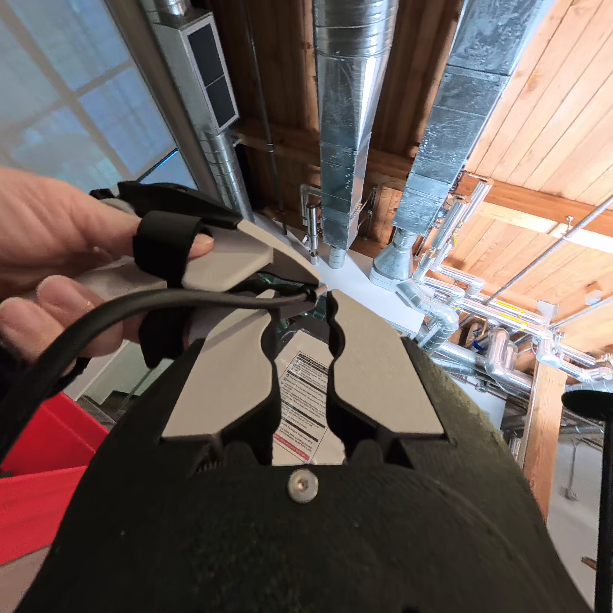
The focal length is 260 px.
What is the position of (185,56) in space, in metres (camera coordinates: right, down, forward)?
(-0.868, -1.805, 1.853)

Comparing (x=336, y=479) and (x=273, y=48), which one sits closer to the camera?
(x=336, y=479)

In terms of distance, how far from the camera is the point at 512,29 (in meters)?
1.15

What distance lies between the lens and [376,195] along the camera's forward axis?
2944 mm

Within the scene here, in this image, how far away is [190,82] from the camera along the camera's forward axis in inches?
79.58

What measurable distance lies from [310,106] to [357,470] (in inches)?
125.30

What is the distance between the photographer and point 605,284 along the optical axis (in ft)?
7.77

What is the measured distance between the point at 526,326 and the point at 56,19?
465.4 cm

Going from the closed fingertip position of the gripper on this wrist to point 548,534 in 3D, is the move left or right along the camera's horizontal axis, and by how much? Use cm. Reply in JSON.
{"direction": "right", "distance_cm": 4.6}

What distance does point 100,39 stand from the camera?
208.5 cm

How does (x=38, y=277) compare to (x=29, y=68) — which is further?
(x=29, y=68)

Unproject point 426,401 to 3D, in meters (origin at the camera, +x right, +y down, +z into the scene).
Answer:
(0.033, 0.026, 0.071)

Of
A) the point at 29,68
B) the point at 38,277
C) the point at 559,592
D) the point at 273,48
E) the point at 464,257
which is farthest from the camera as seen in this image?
the point at 464,257

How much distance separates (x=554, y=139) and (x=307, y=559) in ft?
9.22

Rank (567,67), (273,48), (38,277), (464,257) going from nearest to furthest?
(38,277) < (567,67) < (273,48) < (464,257)

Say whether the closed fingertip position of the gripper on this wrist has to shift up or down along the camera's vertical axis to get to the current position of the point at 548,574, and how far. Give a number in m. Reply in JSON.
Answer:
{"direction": "down", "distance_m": 0.051}

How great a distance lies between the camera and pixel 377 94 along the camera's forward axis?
167.8cm

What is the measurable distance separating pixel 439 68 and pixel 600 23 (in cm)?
80.4

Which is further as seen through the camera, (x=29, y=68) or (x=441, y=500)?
(x=29, y=68)

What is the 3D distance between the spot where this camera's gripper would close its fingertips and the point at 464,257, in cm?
347.6

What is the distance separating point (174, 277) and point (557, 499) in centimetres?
576.9

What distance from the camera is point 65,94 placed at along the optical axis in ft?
6.71

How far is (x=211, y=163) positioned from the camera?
274.7cm

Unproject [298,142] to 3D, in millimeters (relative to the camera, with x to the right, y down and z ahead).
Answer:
(-78, -1709, 2676)

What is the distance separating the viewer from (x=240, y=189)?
10.018ft

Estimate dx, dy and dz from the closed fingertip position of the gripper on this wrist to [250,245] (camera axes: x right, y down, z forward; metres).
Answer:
(-0.029, -0.027, -0.005)

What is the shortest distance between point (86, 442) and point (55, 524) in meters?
0.10
